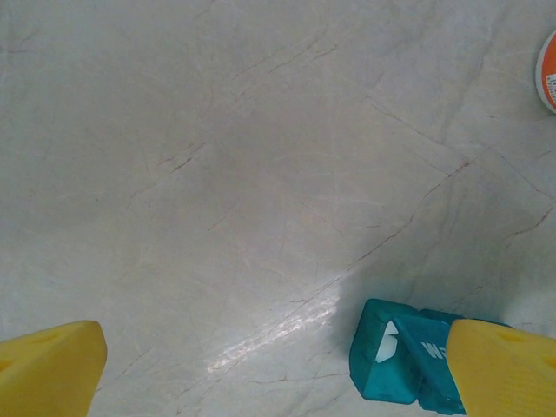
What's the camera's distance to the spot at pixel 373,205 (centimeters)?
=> 15cm.
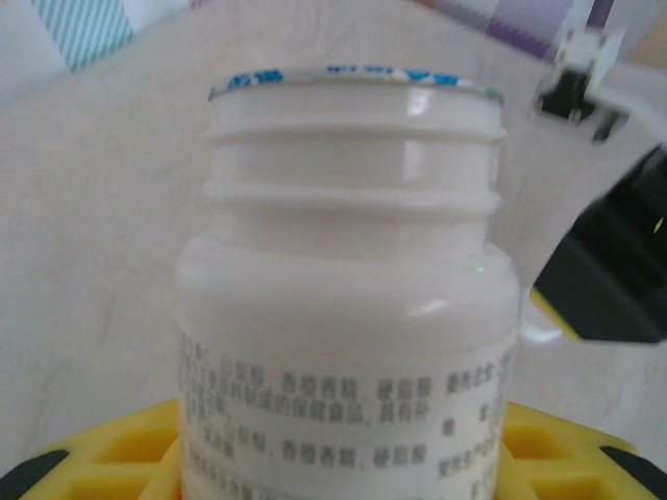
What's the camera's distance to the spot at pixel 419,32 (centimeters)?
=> 52cm.
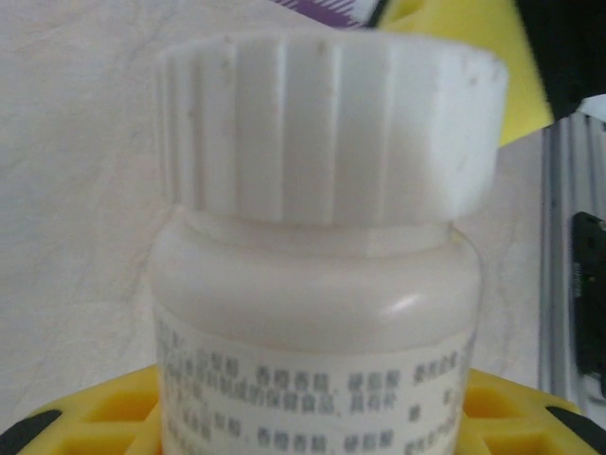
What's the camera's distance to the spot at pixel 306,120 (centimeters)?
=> 5cm.
